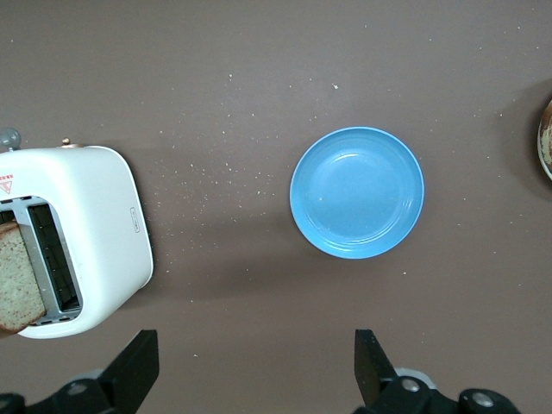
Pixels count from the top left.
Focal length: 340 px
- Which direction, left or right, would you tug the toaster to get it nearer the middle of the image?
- right
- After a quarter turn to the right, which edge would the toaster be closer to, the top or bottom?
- top
